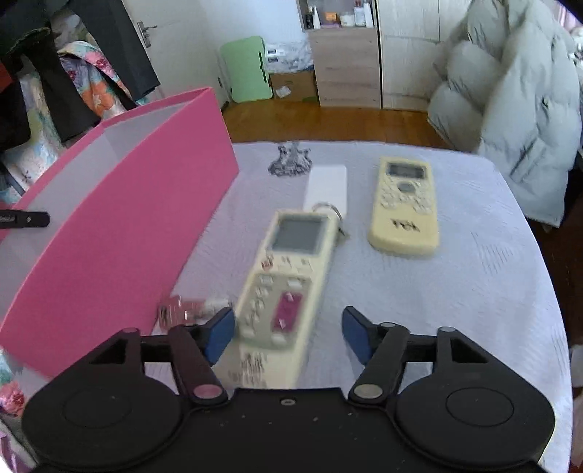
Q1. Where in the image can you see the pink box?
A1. 120,233

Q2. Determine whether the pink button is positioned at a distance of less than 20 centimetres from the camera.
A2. yes

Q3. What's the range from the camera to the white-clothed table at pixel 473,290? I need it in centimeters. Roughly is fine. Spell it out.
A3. sixteen centimetres

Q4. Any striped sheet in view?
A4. no

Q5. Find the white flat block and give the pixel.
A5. 328,189

